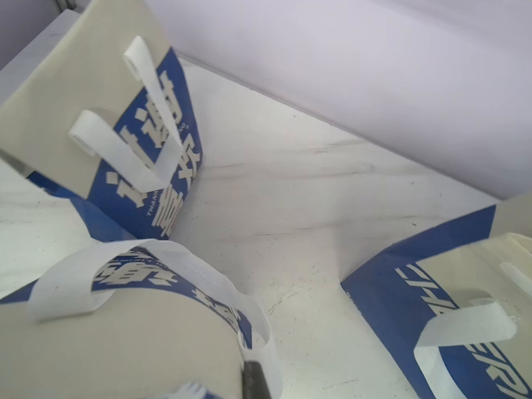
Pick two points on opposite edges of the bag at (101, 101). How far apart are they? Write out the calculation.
True span ~ 23.0 cm
Edge pixels: (47, 55), (193, 180)
Apparent span = sqrt((193 - 47)**2 + (180 - 55)**2) = 192 px
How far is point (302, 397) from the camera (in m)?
0.37
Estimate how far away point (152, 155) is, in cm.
32.0
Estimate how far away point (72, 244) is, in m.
0.41
